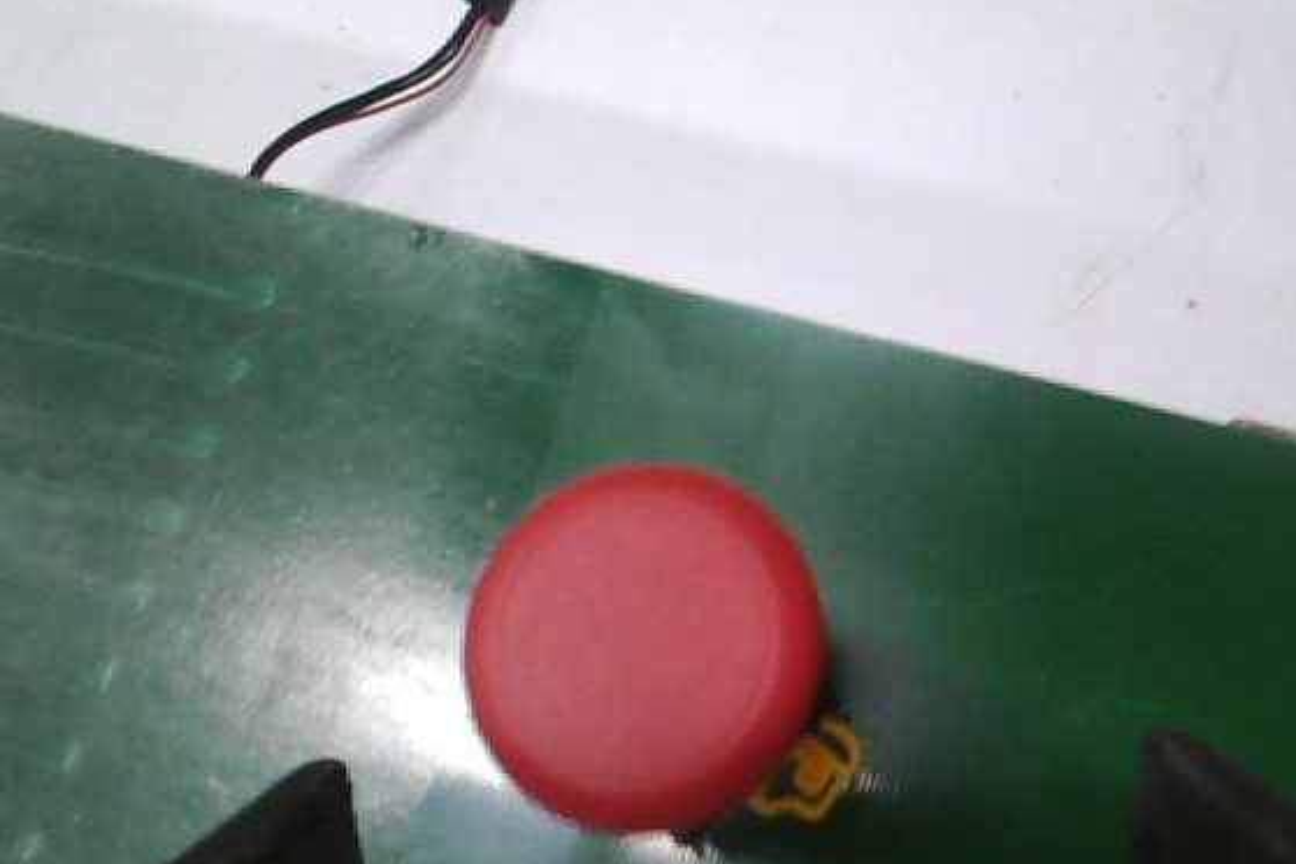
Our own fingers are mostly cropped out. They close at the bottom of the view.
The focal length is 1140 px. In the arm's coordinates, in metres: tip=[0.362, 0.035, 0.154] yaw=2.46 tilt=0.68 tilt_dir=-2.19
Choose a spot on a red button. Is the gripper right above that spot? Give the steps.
Red button: at (644, 646)
Where the gripper would land: (787, 859)
Error right in the image ≈ -0.010 m
Error up in the image ≈ 0.017 m
Image right, in the arm's axes = (cos(yaw), sin(yaw)) = (cos(2.46), sin(2.46)) = (-0.777, 0.630)
Image up, in the arm's axes = (-sin(yaw), cos(yaw)) = (-0.630, -0.777)
Move = error right · image right + error up · image up = -0.010 · (-0.777, 0.630) + 0.017 · (-0.630, -0.777) = (-0.003, -0.020) m
New position = tip + move = (0.362, 0.035) + (-0.003, -0.020) = (0.359, 0.015) m
Distance to move = √((-0.003)² + (-0.020)²) = 0.02022 m
Lined up (within 0.02 m)? 0.02022 ≥ 0.02, so no
